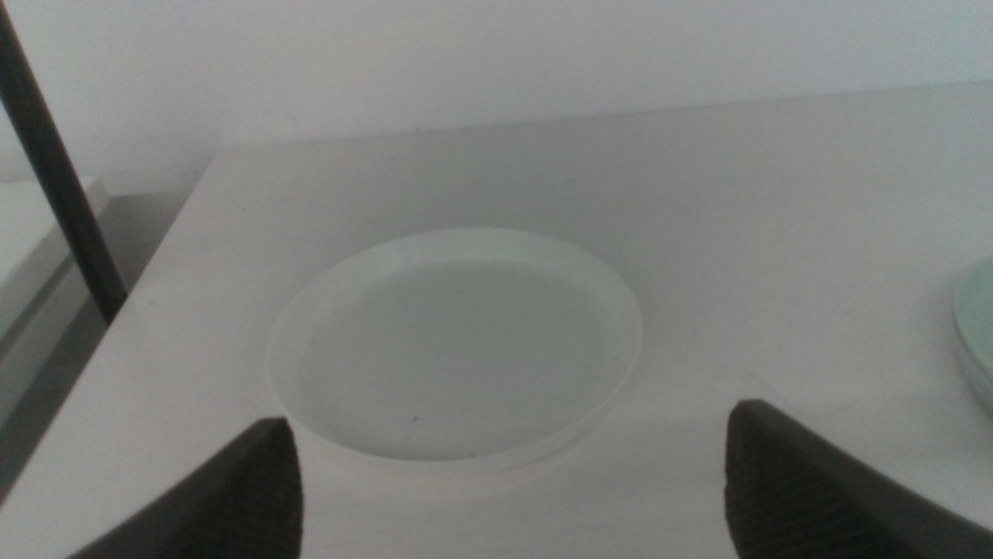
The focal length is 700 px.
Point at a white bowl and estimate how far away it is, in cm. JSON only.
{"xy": [449, 351], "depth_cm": 36.3}
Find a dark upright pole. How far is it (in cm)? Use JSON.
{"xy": [55, 156], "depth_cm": 38.2}
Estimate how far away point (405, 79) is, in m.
0.599
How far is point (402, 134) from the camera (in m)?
0.628
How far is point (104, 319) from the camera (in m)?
0.430
